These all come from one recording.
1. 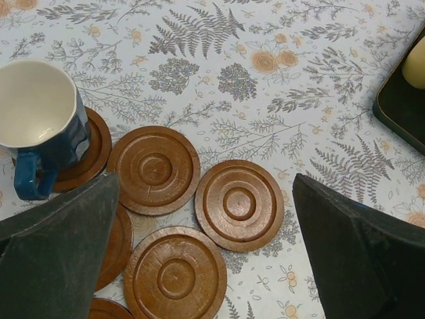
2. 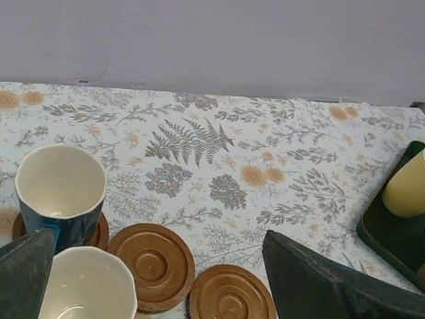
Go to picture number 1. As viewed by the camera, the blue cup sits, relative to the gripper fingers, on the left.
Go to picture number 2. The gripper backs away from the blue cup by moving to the right.
